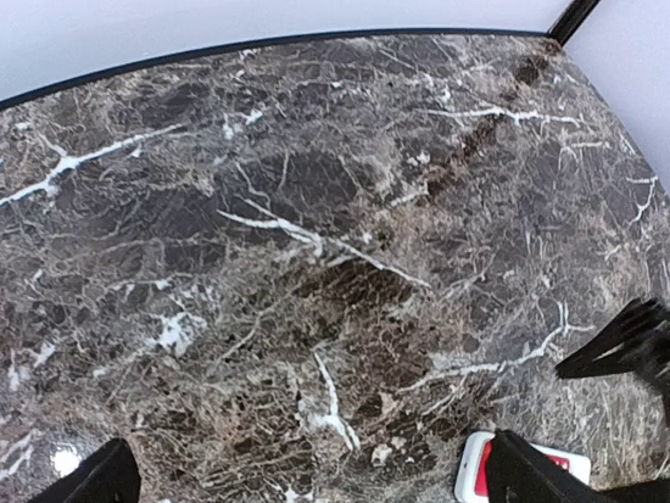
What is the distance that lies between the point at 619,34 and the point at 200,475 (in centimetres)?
86.5

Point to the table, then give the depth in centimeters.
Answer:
(308, 491), 23.8 centimeters

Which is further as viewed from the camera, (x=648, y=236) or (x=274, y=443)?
(x=648, y=236)

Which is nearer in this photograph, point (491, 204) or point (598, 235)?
point (491, 204)

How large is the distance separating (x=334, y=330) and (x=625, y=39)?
2.395ft

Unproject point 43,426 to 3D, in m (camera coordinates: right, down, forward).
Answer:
(-0.182, 0.113, 0.203)

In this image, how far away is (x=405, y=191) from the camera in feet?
1.164

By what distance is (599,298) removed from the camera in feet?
1.242

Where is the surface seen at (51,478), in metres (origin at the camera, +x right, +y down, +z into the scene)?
(-0.173, 0.144, 0.192)

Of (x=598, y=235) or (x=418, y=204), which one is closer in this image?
(x=418, y=204)

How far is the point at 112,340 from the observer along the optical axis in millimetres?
240

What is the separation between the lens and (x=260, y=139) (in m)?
0.335

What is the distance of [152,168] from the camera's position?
0.972 ft

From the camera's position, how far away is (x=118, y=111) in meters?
0.308

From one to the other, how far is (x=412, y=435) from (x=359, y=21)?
0.442 m

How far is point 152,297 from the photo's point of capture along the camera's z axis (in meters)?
0.259

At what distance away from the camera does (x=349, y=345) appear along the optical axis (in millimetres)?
285

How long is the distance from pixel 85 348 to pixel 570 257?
0.437 meters
